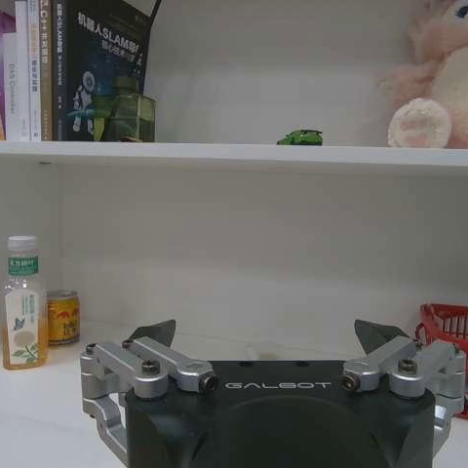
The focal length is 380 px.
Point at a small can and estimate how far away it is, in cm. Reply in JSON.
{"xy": [63, 304], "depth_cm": 66.5}
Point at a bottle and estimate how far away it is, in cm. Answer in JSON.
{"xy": [24, 326], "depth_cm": 58.3}
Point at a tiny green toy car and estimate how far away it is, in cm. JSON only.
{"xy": [299, 136], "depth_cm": 46.9}
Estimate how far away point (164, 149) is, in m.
0.486
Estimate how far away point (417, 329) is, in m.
0.609
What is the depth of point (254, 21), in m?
0.673
